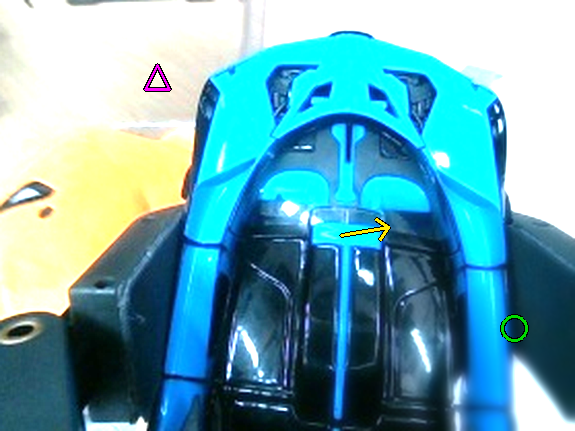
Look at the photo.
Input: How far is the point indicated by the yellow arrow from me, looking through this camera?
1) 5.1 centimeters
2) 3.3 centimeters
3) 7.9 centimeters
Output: 3
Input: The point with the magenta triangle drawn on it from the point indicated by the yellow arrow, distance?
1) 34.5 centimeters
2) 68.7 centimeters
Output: 1
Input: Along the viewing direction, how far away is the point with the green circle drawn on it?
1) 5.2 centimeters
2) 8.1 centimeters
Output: 2
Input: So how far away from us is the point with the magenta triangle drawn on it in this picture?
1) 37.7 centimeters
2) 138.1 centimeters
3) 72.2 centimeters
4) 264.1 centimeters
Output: 1
